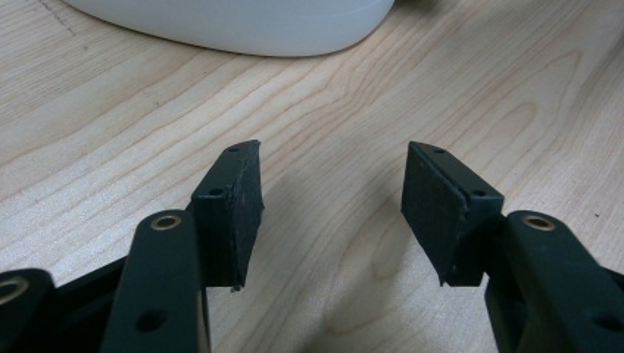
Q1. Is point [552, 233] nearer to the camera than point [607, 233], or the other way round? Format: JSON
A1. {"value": "point [552, 233]"}

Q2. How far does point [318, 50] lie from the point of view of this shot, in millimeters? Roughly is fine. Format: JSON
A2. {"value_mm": 138}

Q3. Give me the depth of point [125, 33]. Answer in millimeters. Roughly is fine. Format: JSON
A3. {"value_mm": 143}

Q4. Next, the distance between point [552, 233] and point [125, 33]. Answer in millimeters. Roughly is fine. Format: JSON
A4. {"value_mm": 172}

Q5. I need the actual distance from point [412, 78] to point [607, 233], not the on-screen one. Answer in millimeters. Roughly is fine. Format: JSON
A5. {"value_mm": 92}

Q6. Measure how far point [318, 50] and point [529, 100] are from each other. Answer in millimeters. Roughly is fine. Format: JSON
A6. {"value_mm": 95}

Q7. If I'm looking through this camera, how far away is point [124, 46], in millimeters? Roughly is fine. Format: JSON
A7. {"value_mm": 139}

